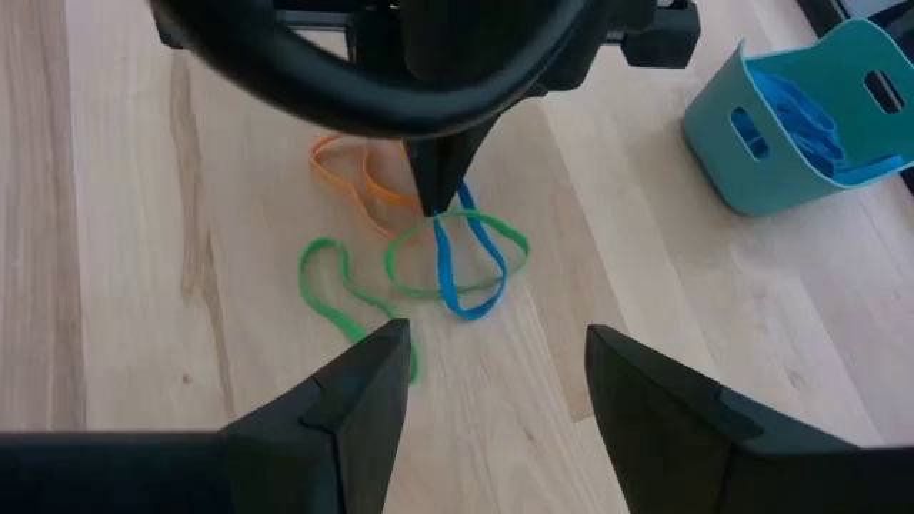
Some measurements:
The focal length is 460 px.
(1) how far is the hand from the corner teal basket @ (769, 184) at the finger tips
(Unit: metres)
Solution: 0.232
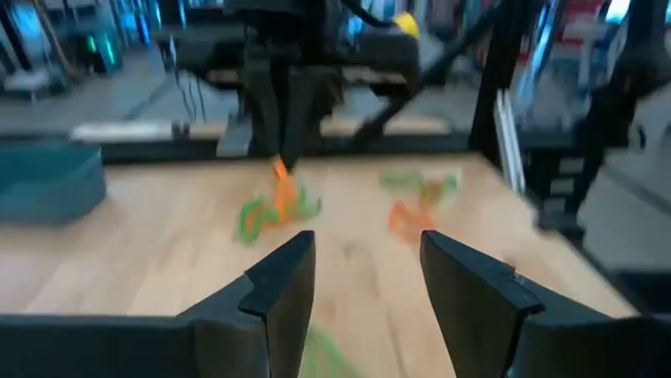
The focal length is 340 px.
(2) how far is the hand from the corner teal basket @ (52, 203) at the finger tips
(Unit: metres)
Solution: 0.441
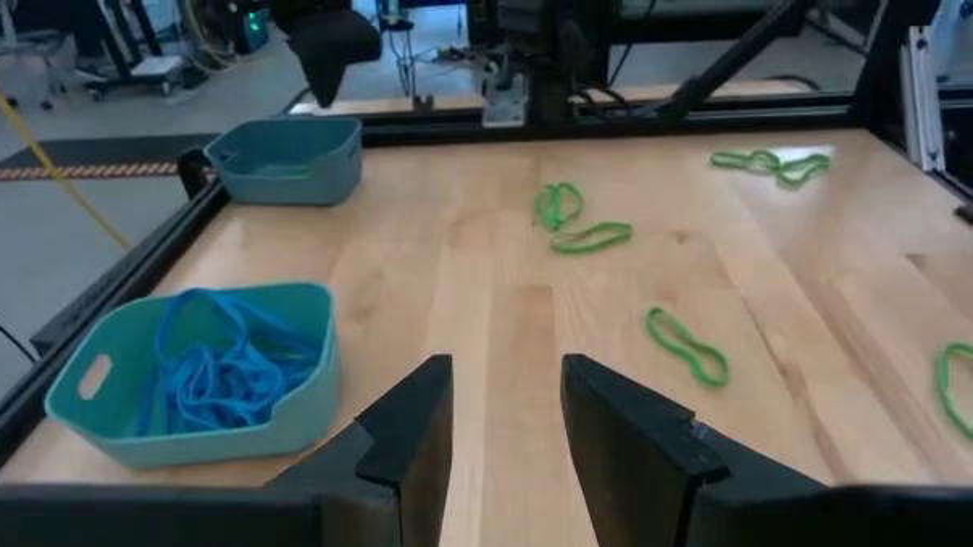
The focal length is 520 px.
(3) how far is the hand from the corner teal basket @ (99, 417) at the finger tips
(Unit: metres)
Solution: 0.309
